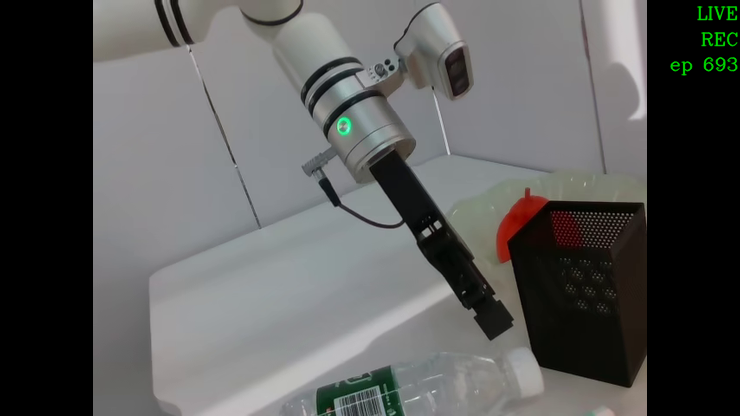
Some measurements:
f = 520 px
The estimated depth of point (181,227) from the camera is 92.0 centimetres.
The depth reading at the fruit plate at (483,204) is 63.3 centimetres.
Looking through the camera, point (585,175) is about 61.2 centimetres away.
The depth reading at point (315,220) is 90.8 centimetres.
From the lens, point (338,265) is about 70.3 centimetres away.
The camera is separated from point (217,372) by 54.2 centimetres.
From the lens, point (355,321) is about 55.7 centimetres away.
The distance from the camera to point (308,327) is 57.3 centimetres.
